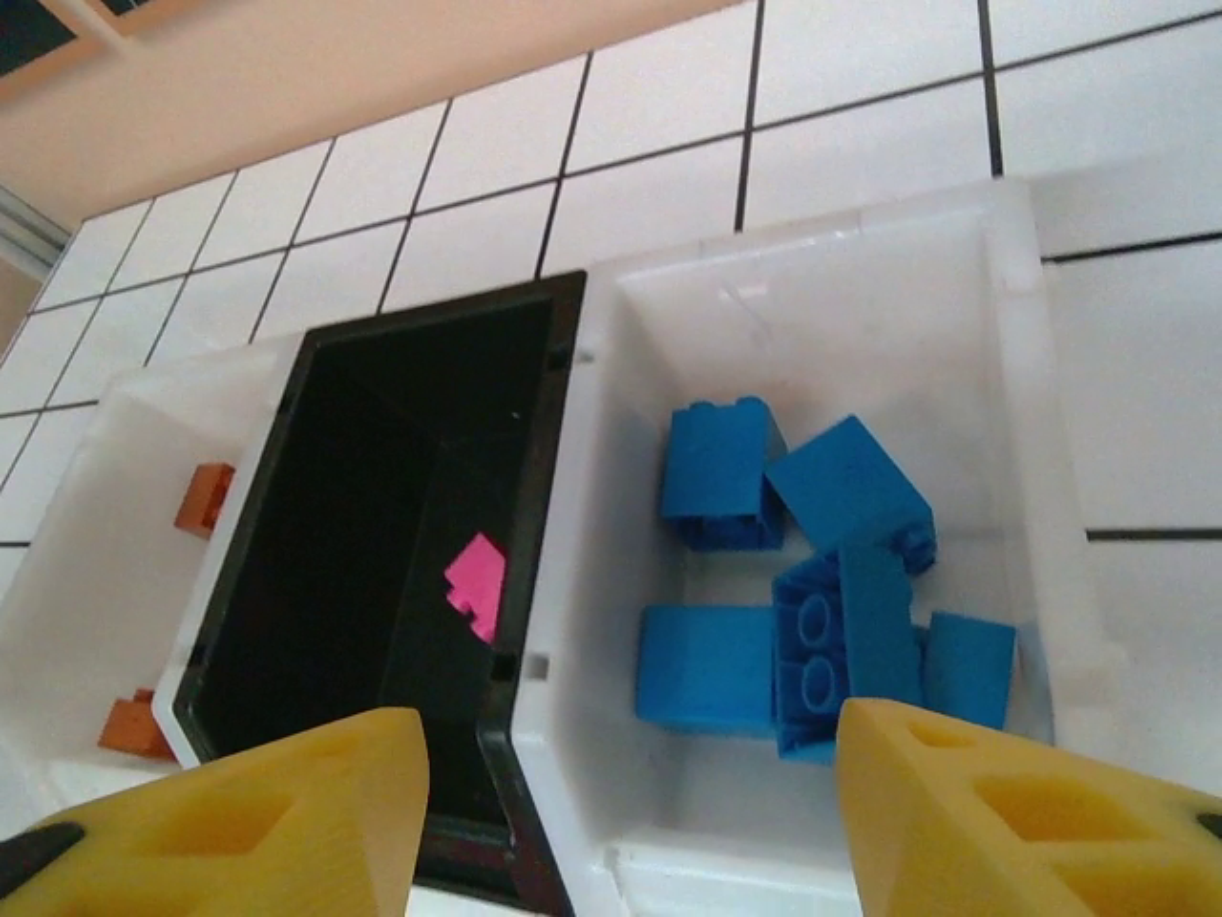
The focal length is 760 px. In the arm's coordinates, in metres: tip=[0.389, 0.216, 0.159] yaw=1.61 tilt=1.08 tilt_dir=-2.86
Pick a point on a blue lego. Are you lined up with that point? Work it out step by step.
Blue lego: pixel (718, 497)
Where the gripper would land, going straight down: (815, 834)
Gap right in the picture ≈ -0.014 m
Gap up in the picture ≈ 0.094 m
Picture right, in the arm's axes = (cos(yaw), sin(yaw)) = (cos(1.61), sin(1.61)) = (-0.039, 0.999)
Picture up, in the arm's axes = (-sin(yaw), cos(yaw)) = (-0.999, -0.039)
Move = gap right × picture right + gap up × picture up = -0.014 × (-0.039, 0.999) + 0.094 × (-0.999, -0.039) = (-0.093, -0.018) m
Target = tip + move = (0.389, 0.216) + (-0.093, -0.018) = (0.296, 0.198) m
Length of the move = √((-0.093)² + (-0.018)²) = 0.095 m
Lined up (within 0.02 m)? 0.095 ≥ 0.02, so no
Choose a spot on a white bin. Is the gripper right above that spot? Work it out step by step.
White bin: pixel (902, 316)
Where the gripper would land, going straight down: (815, 834)
Gap right in the picture ≈ 0.048 m
Gap up in the picture ≈ 0.126 m
Picture right, in the arm's axes = (cos(yaw), sin(yaw)) = (cos(1.61), sin(1.61)) = (-0.039, 0.999)
Picture up, in the arm's axes = (-sin(yaw), cos(yaw)) = (-0.999, -0.039)
Move = gap right × picture right + gap up × picture up = 0.048 × (-0.039, 0.999) + 0.126 × (-0.999, -0.039) = (-0.128, 0.043) m
Target = tip + move = (0.389, 0.216) + (-0.128, 0.043) = (0.261, 0.259) m
Length of the move = √((-0.128)² + 0.043²) = 0.135 m
Lined up (within 0.02 m)? 0.135 ≥ 0.02, so no
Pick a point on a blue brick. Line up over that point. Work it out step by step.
Blue brick: pixel (707, 654)
Where the gripper would land, going straight down: (815, 834)
Gap right in the picture ≈ -0.022 m
Gap up in the picture ≈ 0.047 m
Picture right, in the arm's axes = (cos(yaw), sin(yaw)) = (cos(1.61), sin(1.61)) = (-0.039, 0.999)
Picture up, in the arm's axes = (-sin(yaw), cos(yaw)) = (-0.999, -0.039)
Move = gap right × picture right + gap up × picture up = -0.022 × (-0.039, 0.999) + 0.047 × (-0.999, -0.039) = (-0.046, -0.024) m
Target = tip + move = (0.389, 0.216) + (-0.046, -0.024) = (0.343, 0.192) m
Length of the move = √((-0.046)² + (-0.024)²) = 0.052 m
Lined up before the move (within 0.02 m)? 0.052 ≥ 0.02, so no
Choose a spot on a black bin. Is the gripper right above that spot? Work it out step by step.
Black bin: pixel (413, 438)
Where the gripper would land, going straight down: (815, 834)
Gap right in the picture ≈ -0.146 m
Gap up in the picture ≈ 0.160 m
Picture right, in the arm's axes = (cos(yaw), sin(yaw)) = (cos(1.61), sin(1.61)) = (-0.039, 0.999)
Picture up, in the arm's axes = (-sin(yaw), cos(yaw)) = (-0.999, -0.039)
Move = gap right × picture right + gap up × picture up = -0.146 × (-0.039, 0.999) + 0.160 × (-0.999, -0.039) = (-0.154, -0.152) m
Target = tip + move = (0.389, 0.216) + (-0.154, -0.152) = (0.235, 0.064) m
Length of the move = √((-0.154)² + (-0.152)²) = 0.216 m
Lined up (within 0.02 m)? 0.216 ≥ 0.02, so no
